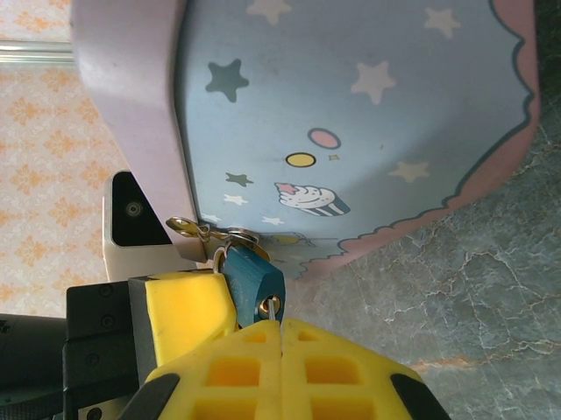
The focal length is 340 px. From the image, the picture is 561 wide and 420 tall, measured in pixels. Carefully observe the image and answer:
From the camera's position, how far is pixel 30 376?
0.629 ft

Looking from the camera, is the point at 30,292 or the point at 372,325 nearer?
the point at 372,325

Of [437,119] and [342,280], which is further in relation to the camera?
[342,280]

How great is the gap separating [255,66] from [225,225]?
0.224ft

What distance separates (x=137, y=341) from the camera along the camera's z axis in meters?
0.142

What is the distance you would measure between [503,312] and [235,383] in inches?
4.42

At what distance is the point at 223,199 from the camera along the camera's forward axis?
0.334ft

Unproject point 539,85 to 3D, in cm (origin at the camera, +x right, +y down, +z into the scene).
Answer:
(8.3, -4.0, 11.0)

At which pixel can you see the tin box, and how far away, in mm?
[368, 131], 69 mm

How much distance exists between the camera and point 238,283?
116 millimetres

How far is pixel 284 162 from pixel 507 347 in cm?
12.0

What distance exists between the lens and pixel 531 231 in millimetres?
118

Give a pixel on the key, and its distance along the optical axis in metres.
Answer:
[273,306], 0.111 metres

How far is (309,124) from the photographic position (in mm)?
69

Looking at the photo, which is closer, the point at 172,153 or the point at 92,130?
the point at 172,153

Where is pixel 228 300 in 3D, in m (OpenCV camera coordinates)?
(-0.019, 0.032, 0.119)

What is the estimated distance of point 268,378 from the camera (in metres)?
0.063

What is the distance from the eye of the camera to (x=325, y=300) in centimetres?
30.5

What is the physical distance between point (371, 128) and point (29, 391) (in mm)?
236

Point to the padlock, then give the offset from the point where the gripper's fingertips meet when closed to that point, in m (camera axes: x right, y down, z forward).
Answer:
(254,276), offset (-0.010, -0.013, 0.016)
